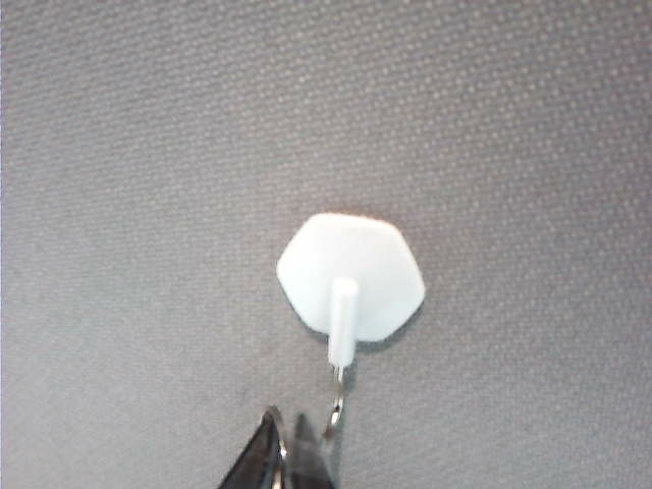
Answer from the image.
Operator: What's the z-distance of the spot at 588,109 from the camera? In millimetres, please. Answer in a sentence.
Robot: The depth of the spot at 588,109 is 91 millimetres.
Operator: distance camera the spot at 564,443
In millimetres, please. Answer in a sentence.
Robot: The spot at 564,443 is at a depth of 126 millimetres.
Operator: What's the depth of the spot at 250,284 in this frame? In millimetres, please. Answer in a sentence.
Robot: The camera depth at the spot at 250,284 is 128 millimetres.
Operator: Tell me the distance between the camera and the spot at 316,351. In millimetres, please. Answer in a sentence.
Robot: Relative to the camera, the spot at 316,351 sits at a depth of 131 millimetres.
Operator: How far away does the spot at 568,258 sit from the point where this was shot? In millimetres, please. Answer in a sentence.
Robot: The spot at 568,258 lies at roughly 104 millimetres from the camera.
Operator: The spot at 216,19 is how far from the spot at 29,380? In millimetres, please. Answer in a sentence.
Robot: In the real scene, the spot at 29,380 and the spot at 216,19 are separated by 143 millimetres, point to point.
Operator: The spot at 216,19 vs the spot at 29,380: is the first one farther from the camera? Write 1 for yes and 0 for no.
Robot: 0
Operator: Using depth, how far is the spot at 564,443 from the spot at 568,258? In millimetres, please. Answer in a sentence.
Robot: A straight line from the spot at 564,443 to the spot at 568,258 would be 56 millimetres long.
